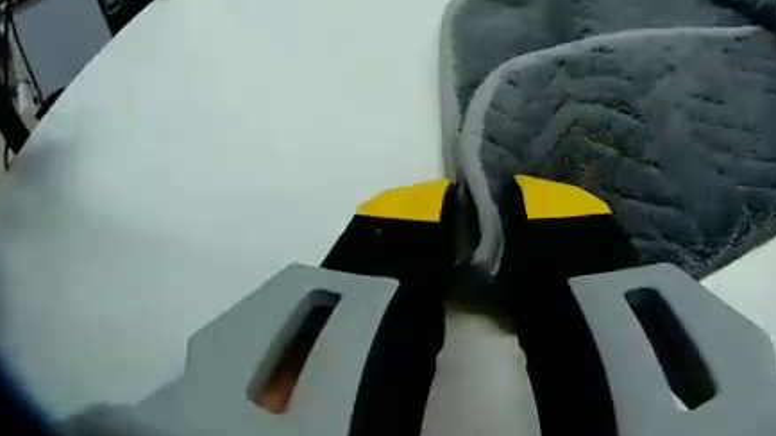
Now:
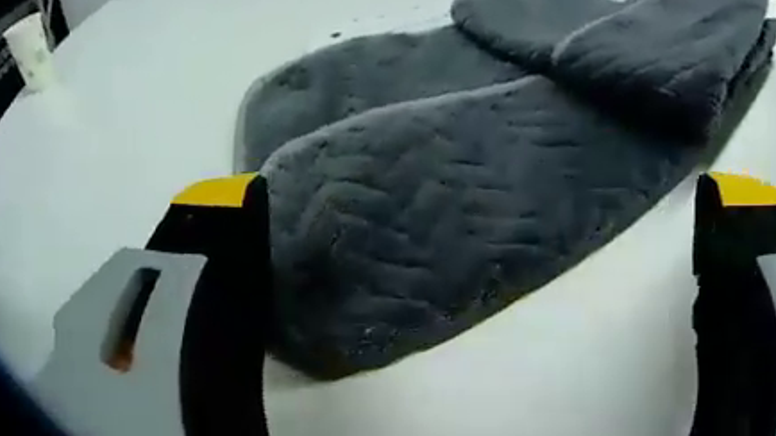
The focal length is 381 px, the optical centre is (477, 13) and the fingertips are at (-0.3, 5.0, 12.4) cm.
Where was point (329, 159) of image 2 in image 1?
[570, 80]
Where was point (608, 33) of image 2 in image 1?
out of view
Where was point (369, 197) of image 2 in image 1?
[621, 124]
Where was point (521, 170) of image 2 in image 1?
[759, 114]
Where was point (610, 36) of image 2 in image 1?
out of view
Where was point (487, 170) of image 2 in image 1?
[729, 110]
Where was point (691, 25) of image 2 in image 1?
out of view
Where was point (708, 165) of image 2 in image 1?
out of view
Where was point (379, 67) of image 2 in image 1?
out of view
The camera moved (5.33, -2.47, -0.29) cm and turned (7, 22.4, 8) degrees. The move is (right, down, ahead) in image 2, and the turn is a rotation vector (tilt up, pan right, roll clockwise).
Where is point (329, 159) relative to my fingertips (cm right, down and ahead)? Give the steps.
Match in image 1: (570, 80)
Lens distortion: too large to triangulate
Estimated depth ~ 16.6 cm
Right of the camera ~ -7.2 cm
Down from the camera ~ 7.1 cm
Offset = (right, down, depth) - fingertips = (-7.2, 7.1, 16.6) - (-0.3, 5.0, 12.4) = (-6.9, 2.1, 4.2) cm
Between the fingers? no
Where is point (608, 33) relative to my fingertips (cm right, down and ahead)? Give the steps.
Match in image 1: out of view, so can't triangulate
Estimated depth ~ 23.4 cm
Right of the camera ~ 8.4 cm
Down from the camera ~ 1.2 cm
Offset = (right, down, depth) - fingertips = (8.4, 1.2, 23.4) - (-0.3, 5.0, 12.4) = (8.7, -3.8, 11.0) cm
Between the fingers? no
